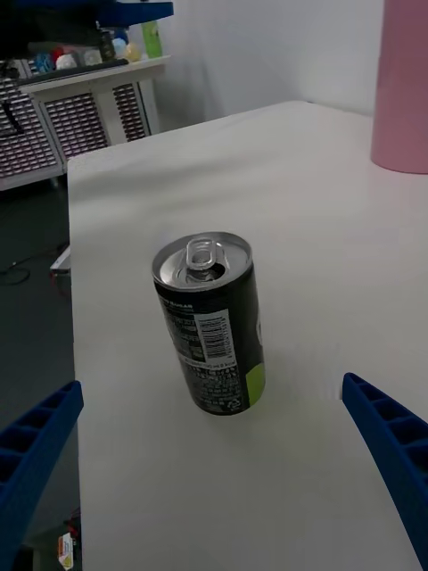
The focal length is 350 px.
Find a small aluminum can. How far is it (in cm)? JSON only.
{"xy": [209, 296], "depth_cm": 16.3}
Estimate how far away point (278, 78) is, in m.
0.984
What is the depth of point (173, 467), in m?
0.199
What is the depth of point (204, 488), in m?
0.187
